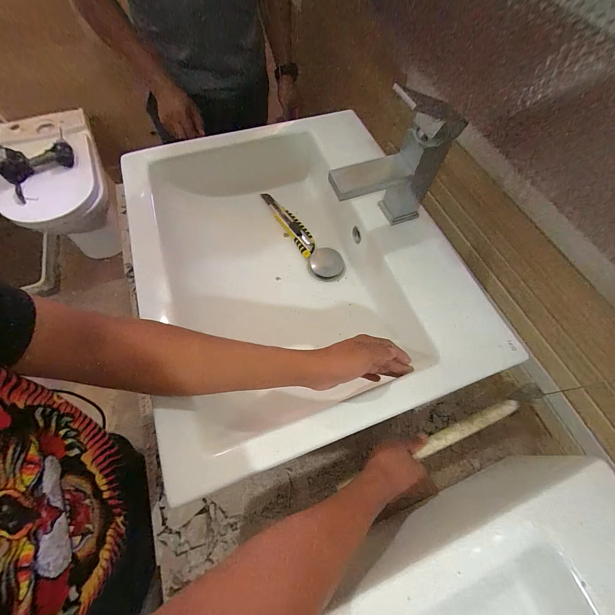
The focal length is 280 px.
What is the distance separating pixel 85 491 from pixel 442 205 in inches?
26.50

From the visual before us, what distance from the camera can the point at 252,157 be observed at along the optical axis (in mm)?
557

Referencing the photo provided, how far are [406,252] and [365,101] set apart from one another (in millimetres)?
332

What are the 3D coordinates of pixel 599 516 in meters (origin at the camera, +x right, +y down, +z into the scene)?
(0.333, 0.237, 0.316)

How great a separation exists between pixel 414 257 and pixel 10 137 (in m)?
2.181

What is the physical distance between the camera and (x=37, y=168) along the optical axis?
1.263 metres

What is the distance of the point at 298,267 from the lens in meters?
0.536

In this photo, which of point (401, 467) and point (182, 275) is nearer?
point (401, 467)

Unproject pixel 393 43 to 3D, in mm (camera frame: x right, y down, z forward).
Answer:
(107, -325, 340)

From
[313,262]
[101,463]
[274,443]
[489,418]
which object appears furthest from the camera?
[313,262]

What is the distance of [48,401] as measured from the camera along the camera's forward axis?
0.279 m

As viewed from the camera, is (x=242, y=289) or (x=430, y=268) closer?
(x=430, y=268)

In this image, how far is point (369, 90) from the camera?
0.494 metres

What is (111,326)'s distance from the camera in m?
0.274

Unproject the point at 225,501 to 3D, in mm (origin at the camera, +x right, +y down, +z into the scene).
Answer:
(-121, 286, 410)

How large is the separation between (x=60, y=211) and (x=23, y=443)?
1.486 metres

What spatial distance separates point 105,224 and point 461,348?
177.7 centimetres

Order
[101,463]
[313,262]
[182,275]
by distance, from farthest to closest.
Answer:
[313,262], [182,275], [101,463]

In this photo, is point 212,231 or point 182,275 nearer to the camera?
point 182,275

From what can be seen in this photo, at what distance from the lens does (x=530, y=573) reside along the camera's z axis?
33.7 cm

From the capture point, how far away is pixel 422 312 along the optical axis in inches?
15.94

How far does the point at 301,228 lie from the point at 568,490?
552 millimetres

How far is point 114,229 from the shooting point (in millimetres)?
1504
